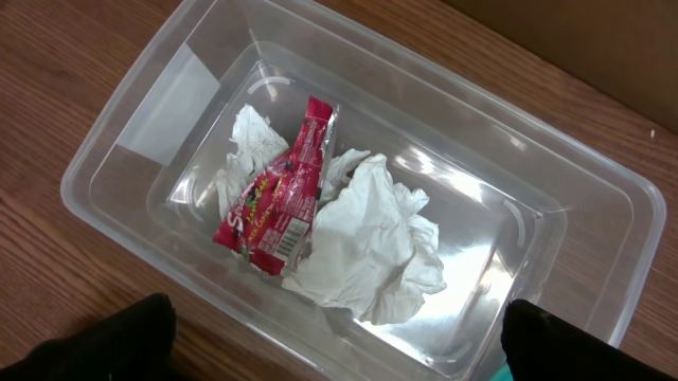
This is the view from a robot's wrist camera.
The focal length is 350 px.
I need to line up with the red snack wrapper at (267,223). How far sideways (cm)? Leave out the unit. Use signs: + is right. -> -5.5
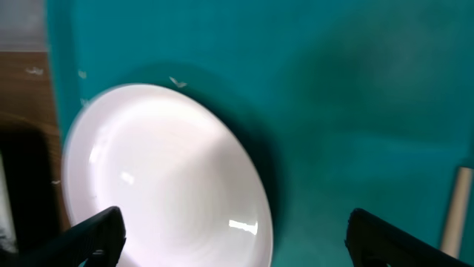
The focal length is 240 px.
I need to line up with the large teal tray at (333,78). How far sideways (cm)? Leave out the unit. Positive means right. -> +5.5
